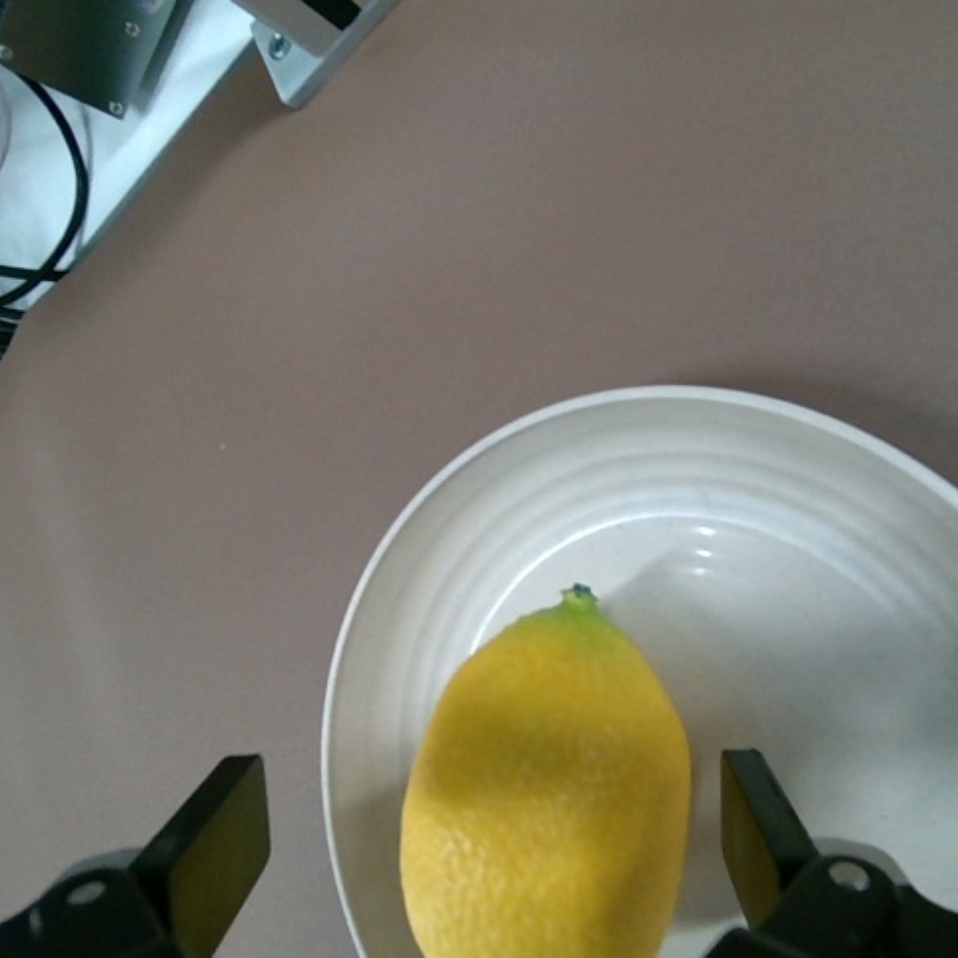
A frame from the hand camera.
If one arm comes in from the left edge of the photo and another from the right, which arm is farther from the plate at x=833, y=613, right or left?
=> left
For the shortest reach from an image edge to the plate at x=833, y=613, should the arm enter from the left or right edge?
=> right
